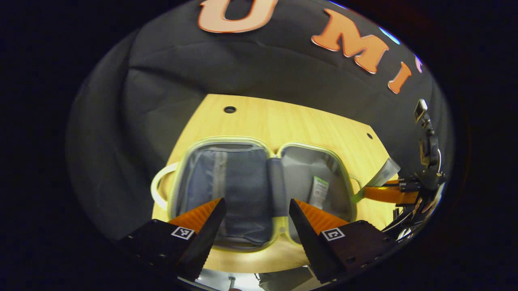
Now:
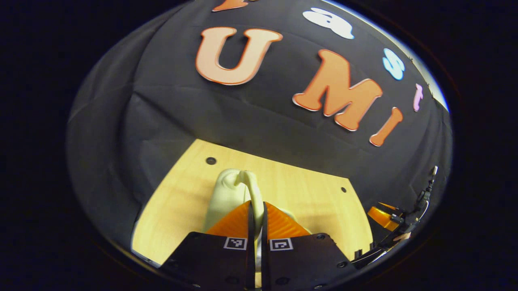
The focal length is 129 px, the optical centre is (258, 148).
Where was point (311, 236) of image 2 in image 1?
on the gripper
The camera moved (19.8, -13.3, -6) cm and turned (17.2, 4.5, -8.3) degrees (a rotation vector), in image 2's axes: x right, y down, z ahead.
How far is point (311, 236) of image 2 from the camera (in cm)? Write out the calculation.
Match in image 1: it moves with the camera, so can't triangulate
Depth ≈ 6.4 cm
